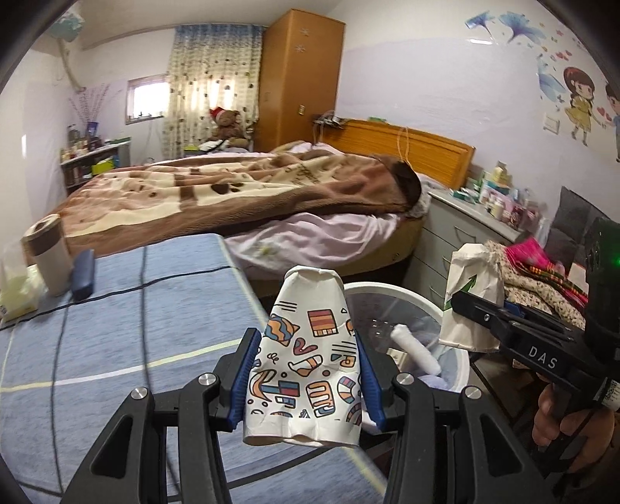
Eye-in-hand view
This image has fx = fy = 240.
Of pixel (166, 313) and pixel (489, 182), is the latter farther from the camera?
yes
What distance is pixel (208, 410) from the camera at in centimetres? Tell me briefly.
The camera sees pixel (208, 410) at a depth of 6.4 centimetres.
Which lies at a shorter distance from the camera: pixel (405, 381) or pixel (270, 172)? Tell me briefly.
Checking pixel (405, 381) against pixel (270, 172), the one with less depth is pixel (405, 381).
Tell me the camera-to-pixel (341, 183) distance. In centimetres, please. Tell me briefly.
In camera coordinates, pixel (341, 183) has a depth of 86.2 centimetres.
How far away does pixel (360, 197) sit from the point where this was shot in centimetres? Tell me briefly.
The distance from the camera to pixel (360, 197) is 82.2 centimetres.
